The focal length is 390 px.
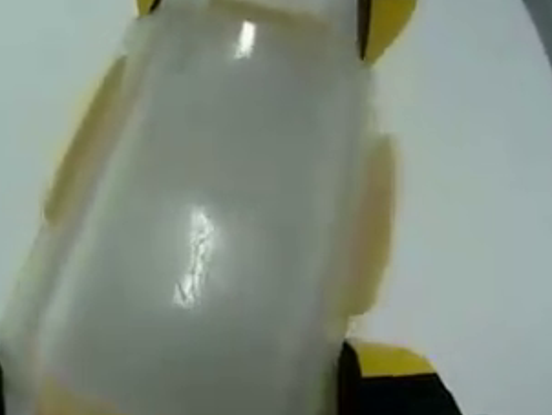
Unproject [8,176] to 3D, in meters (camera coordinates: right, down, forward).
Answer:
(-0.102, -0.010, 0.124)

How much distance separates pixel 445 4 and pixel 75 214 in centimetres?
26.2

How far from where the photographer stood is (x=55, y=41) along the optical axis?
0.15m

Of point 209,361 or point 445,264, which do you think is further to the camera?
point 445,264

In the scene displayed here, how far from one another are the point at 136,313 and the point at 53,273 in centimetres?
3.1

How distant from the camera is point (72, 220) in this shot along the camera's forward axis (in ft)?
0.40

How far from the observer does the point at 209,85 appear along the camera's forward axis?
0.15 meters

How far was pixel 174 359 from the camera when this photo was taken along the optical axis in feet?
0.38

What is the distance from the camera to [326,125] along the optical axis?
159 mm

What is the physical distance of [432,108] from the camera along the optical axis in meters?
0.19

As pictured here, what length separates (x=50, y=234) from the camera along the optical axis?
0.387 feet

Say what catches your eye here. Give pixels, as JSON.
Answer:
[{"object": "clear plastic food container", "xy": [205, 256]}]

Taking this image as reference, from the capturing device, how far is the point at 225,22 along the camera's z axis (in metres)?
0.16

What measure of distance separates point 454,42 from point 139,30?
0.19 meters

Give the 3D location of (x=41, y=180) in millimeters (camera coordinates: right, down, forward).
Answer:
(-88, -9, 127)

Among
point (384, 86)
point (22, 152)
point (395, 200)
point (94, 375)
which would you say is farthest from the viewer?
point (384, 86)

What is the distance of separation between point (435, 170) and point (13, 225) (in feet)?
0.60

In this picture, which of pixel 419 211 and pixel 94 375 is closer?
pixel 94 375
